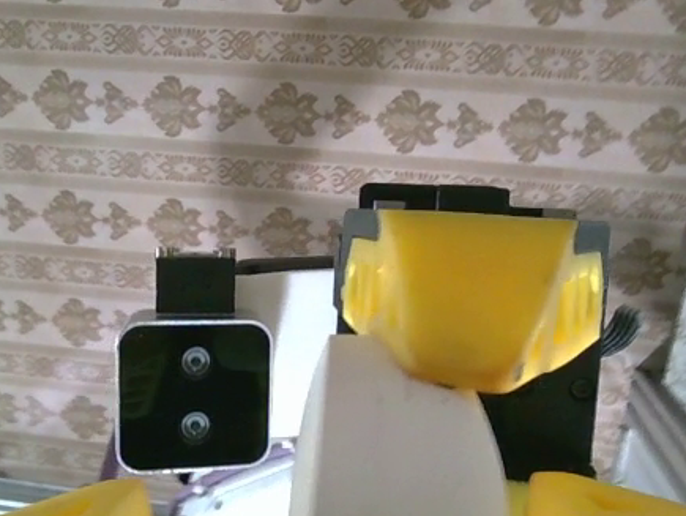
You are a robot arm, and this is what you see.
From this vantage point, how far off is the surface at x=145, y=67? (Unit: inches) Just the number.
27.6

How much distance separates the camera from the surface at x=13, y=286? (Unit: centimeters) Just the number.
79.5

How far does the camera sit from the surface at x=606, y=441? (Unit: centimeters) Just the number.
75.6

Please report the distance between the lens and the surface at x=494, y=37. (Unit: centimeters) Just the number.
65.4

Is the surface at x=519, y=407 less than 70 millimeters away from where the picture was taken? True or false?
False

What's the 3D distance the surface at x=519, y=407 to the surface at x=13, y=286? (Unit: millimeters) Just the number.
798

